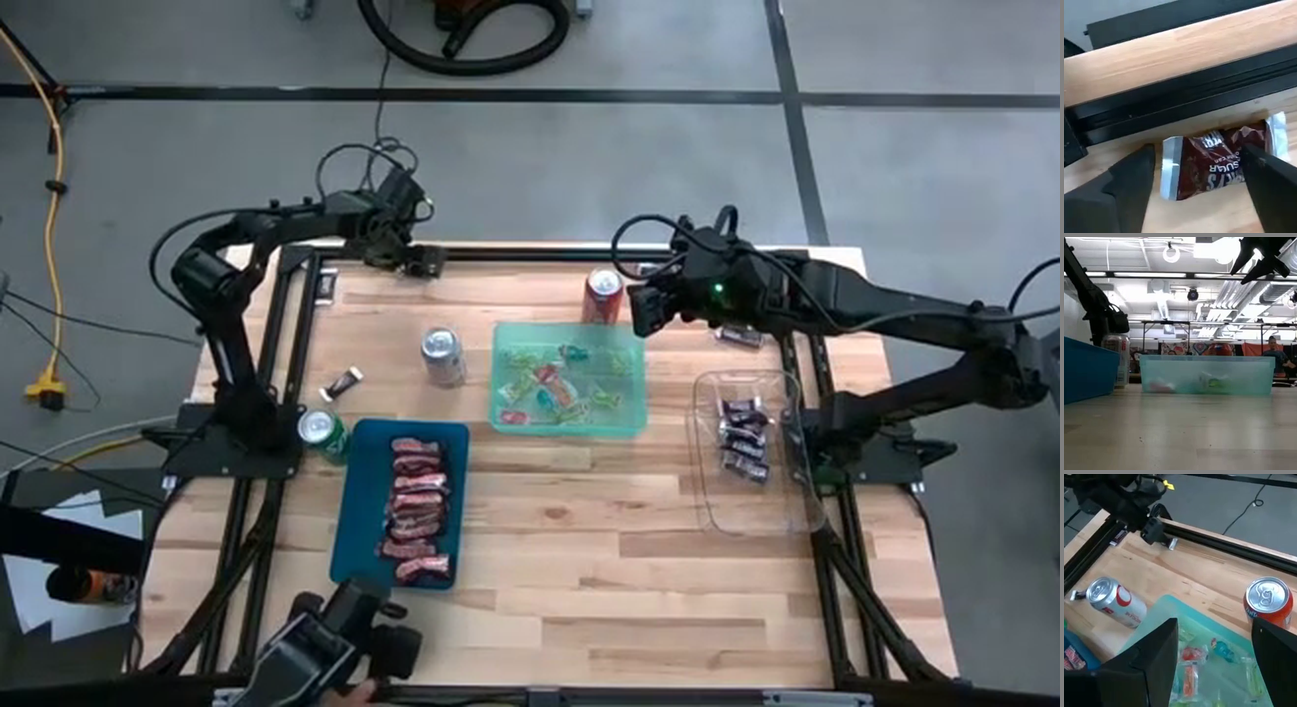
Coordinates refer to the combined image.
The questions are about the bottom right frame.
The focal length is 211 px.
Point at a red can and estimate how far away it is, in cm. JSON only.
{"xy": [1268, 603], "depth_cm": 26.9}
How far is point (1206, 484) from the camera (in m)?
2.09
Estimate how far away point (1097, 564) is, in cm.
61.6
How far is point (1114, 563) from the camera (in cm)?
59.5
